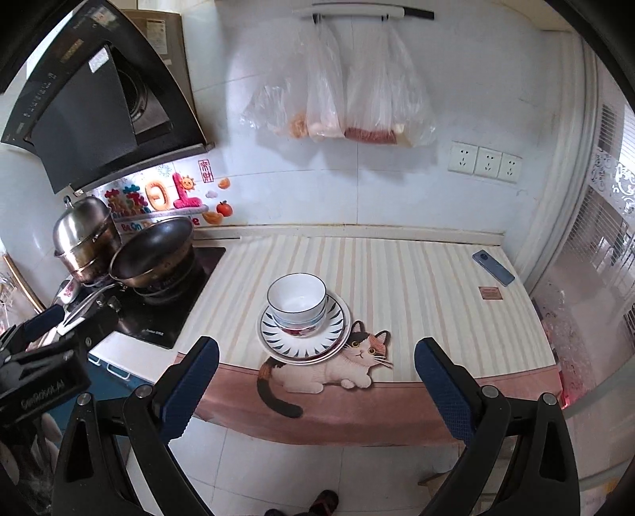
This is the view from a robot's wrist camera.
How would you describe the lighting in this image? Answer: Bright and fairly even
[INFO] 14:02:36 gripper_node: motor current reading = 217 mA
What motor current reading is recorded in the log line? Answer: 217 mA
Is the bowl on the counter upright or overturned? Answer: Upright
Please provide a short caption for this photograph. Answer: A robotic gripper's view of a kitchen counter with stacked dishes on a striped mat beside a stove.
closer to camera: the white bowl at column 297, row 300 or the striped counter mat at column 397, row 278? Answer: The white bowl is in front.
